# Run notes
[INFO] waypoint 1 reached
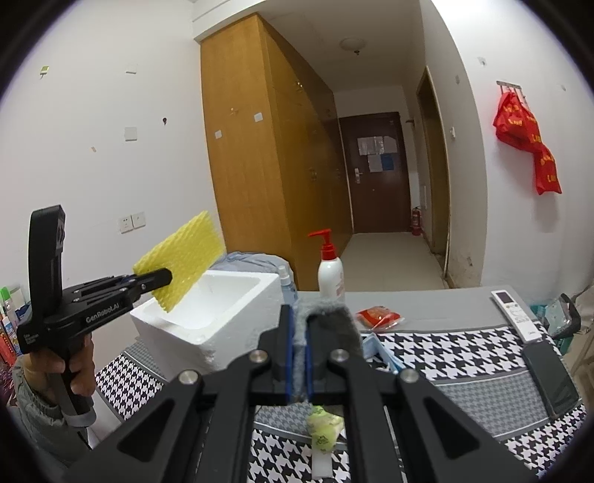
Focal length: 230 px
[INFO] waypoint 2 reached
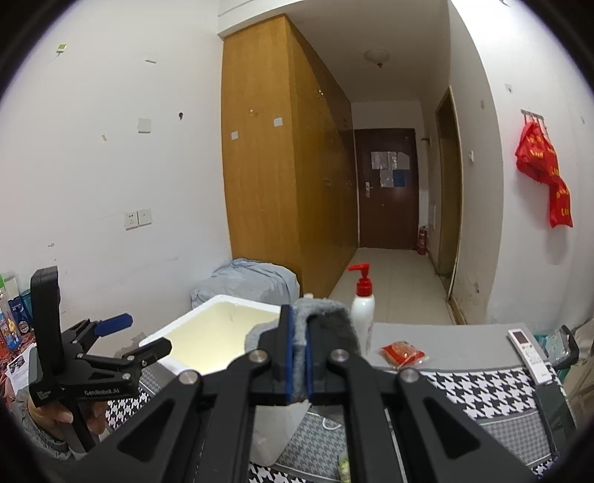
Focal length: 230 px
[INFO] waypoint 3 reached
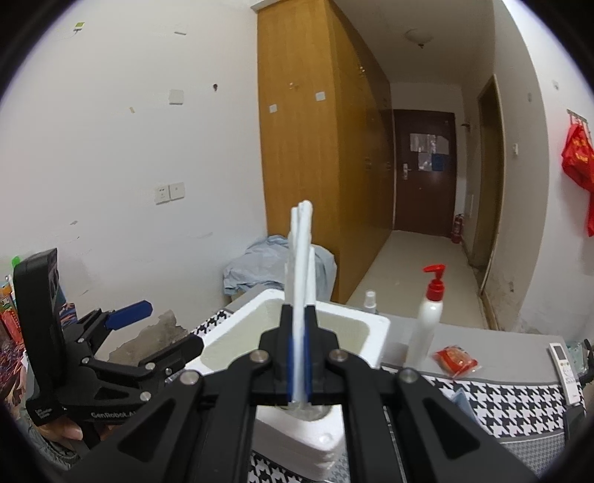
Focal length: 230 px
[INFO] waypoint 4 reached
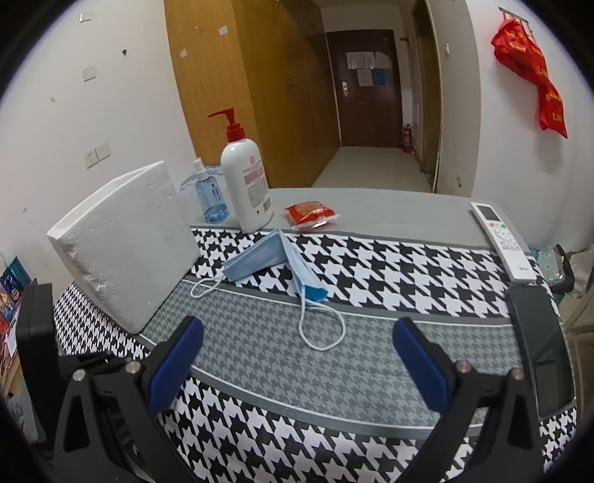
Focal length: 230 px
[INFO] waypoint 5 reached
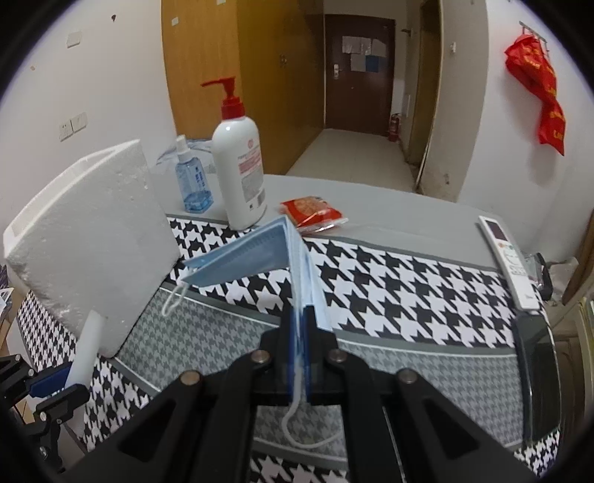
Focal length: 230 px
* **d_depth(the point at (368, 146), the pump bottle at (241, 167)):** 2402 millimeters
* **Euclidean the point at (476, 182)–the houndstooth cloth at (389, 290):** 1134 millimeters
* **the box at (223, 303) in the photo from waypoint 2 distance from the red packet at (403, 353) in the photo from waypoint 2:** 336 millimeters
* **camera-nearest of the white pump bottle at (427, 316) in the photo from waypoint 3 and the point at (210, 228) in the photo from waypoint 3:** the white pump bottle at (427, 316) in the photo from waypoint 3
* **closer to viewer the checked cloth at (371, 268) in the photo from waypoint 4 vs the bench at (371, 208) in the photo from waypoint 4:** the checked cloth
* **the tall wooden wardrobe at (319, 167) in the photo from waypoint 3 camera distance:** 1329 millimeters
